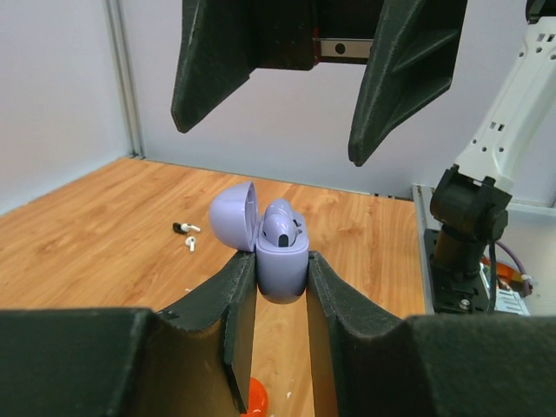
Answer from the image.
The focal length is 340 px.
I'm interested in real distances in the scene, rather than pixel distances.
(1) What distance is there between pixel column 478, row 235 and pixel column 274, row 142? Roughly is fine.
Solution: 0.52 m
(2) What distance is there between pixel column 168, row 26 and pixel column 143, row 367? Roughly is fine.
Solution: 0.89 m
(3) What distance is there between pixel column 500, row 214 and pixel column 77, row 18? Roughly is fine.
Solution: 0.86 m
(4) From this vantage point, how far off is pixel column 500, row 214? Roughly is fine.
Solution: 0.41 m
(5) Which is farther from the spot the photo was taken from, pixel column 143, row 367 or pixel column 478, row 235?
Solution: pixel column 478, row 235
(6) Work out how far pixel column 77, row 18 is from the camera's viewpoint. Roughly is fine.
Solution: 0.70 m
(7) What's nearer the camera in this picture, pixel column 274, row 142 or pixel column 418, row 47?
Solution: pixel column 418, row 47
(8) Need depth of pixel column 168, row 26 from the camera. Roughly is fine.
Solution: 0.77 m
